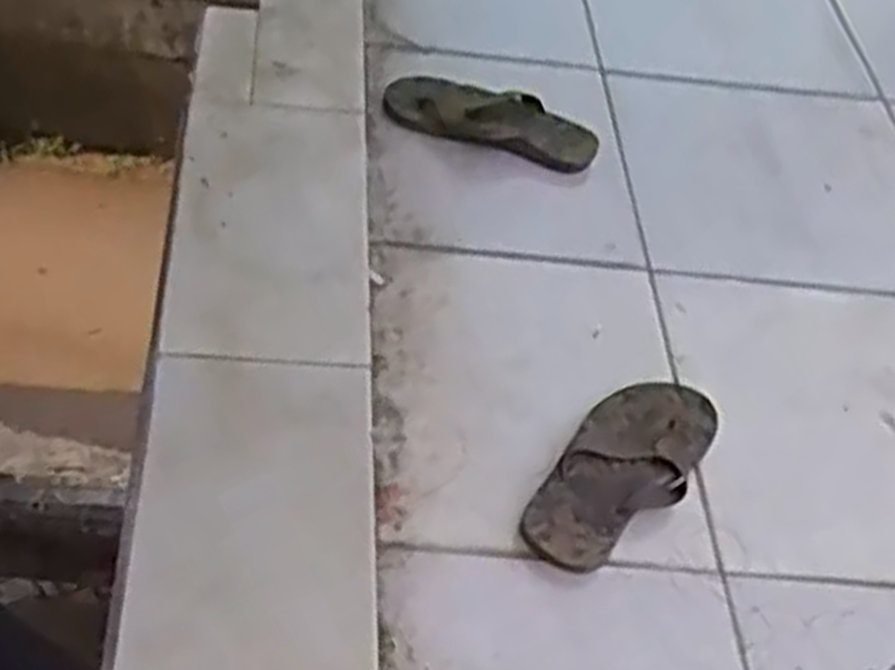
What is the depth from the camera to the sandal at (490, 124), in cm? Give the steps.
Opposite edges: (386, 89), (599, 149)
Physical size parallel to the image plane ≈ 26.7 cm
Size in the image = sqrt((599 - 386)^2 + (149 - 89)^2) = 221 px
Focal length ≈ 1130 px
Depth = focal length * physical size / size in the image = 1130 * 26.7 / 221 = 136.5 cm
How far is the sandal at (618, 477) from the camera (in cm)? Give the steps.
Opposite edges: (681, 384), (559, 567)
Physical size parallel to the image plane ≈ 20.4 cm
Size in the image = sqrt((681 - 559)^2 + (567 - 384)^2) = 220 px
Depth = focal length * physical size / size in the image = 1130 * 20.4 / 220 = 104.8 cm
